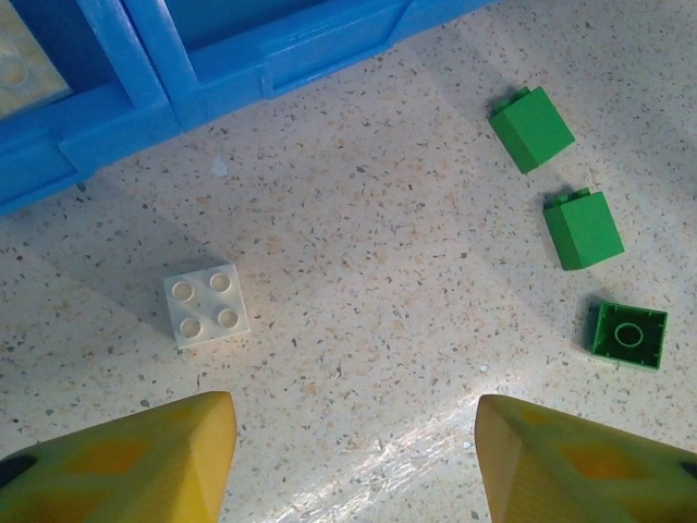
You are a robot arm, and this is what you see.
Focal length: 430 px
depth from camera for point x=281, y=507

7.9 inches

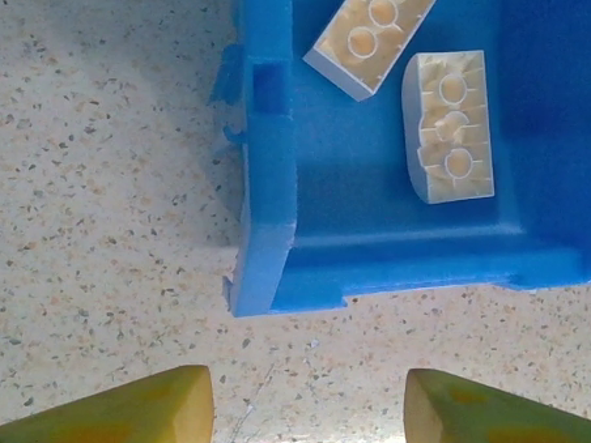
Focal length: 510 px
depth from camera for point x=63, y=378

8.4 inches

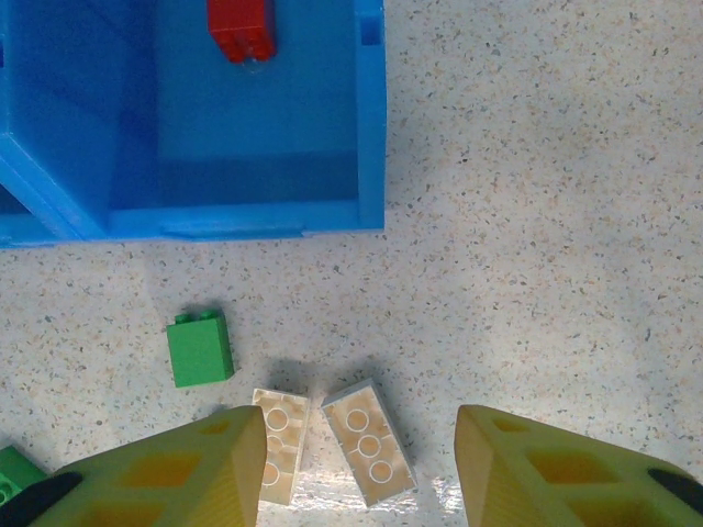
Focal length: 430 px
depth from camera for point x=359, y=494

10.4 inches

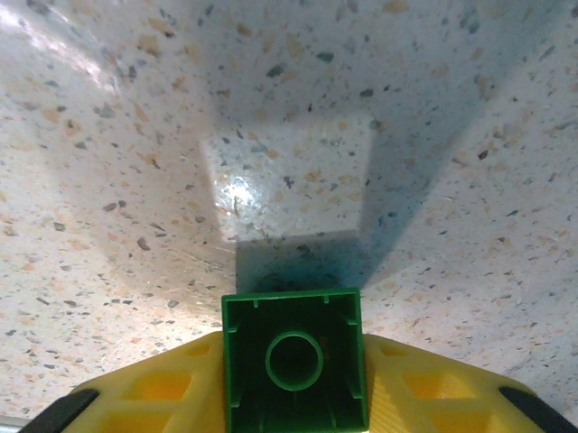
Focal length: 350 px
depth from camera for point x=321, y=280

3.7 inches

